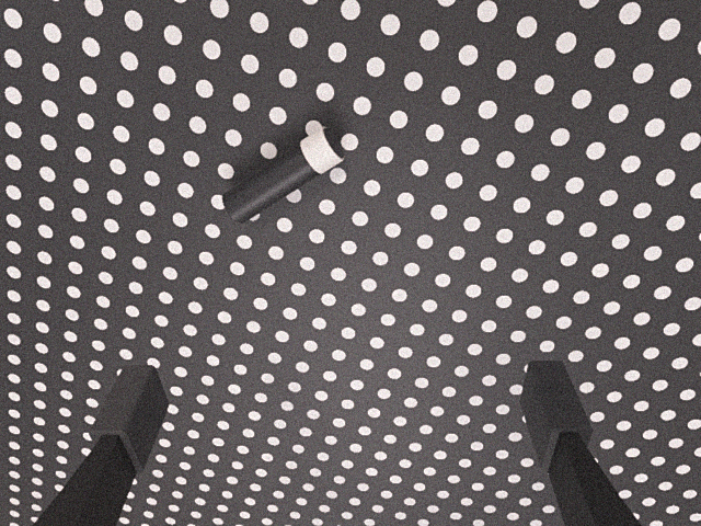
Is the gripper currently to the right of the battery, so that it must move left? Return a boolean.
True
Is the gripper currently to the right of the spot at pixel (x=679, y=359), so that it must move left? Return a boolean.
False
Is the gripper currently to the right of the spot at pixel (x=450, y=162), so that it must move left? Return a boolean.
False
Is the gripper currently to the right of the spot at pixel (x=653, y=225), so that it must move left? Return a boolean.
False
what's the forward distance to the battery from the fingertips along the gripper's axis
7.0 cm
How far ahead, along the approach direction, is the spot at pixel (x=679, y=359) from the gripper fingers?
6.3 cm
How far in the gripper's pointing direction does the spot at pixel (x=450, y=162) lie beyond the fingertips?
7.9 cm
